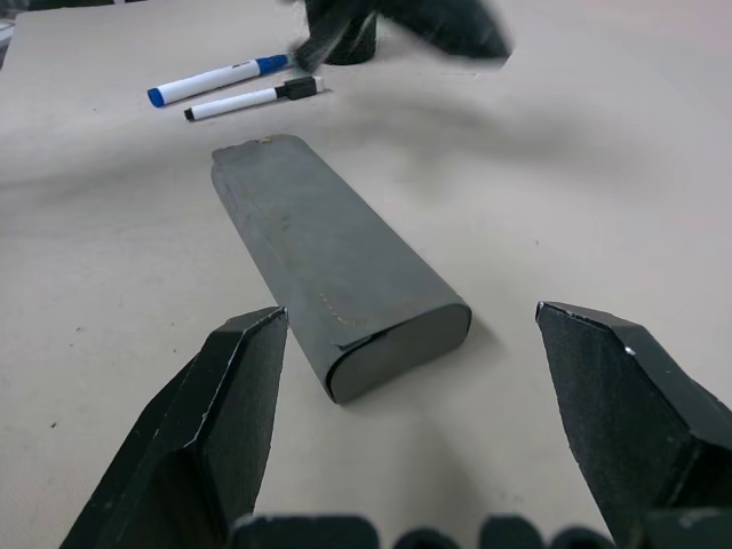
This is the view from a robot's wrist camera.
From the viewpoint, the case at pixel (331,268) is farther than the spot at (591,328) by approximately 8.3 centimeters.
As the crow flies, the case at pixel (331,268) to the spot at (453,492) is 8.2 centimeters.
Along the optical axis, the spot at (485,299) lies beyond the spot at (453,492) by 5.4 centimeters.
